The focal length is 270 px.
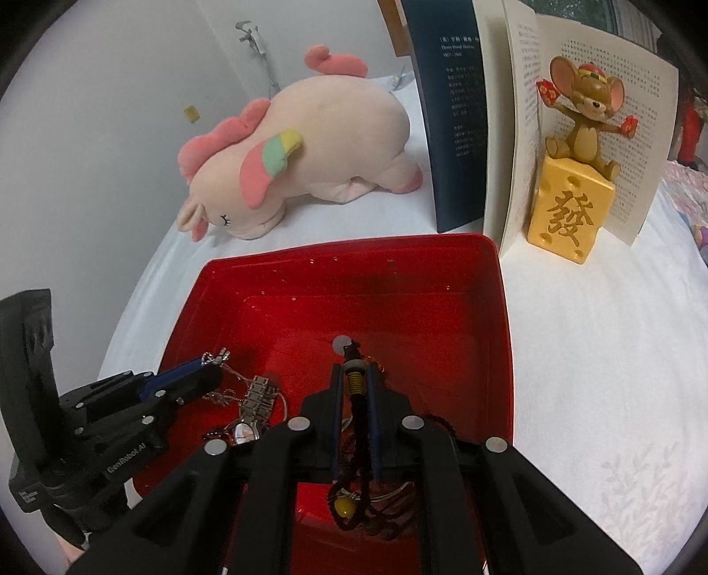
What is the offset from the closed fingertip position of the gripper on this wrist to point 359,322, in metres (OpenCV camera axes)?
(0.005, -0.019, 0.098)

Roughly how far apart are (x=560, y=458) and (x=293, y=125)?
0.354m

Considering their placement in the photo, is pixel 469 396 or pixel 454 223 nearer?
pixel 469 396

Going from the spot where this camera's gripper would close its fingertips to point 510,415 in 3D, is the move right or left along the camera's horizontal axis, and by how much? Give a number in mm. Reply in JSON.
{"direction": "right", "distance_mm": 66}

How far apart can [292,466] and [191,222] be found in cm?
30.3

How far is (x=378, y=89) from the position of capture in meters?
0.218

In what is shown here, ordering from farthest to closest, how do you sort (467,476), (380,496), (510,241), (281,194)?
1. (281,194)
2. (510,241)
3. (380,496)
4. (467,476)

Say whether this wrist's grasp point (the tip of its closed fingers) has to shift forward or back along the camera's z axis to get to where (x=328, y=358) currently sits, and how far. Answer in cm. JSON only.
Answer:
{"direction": "forward", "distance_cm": 8.9}

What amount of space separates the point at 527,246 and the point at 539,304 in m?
0.064

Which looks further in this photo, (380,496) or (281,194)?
(281,194)

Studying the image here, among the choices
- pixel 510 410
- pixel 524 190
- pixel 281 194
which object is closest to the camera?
pixel 510 410

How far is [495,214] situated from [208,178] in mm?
288

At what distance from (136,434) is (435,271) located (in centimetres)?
21.0

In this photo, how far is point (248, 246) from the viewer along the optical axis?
343 millimetres

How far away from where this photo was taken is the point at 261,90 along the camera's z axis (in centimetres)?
125.1

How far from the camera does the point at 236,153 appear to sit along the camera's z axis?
24.4cm

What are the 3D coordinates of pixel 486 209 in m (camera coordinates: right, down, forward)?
(0.098, -0.068, 0.174)

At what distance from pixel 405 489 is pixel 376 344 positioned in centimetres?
11.2

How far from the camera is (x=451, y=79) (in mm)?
129

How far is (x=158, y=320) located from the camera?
0.339 metres

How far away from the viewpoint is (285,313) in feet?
0.848

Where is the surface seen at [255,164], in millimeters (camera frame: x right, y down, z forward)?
(-95, -134, 230)

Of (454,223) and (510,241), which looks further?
(454,223)

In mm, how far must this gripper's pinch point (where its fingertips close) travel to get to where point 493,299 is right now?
92

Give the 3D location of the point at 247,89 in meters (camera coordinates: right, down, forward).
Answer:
(-0.673, -1.351, 1.236)

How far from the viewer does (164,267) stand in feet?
1.379

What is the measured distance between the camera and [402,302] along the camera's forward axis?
22.2 centimetres
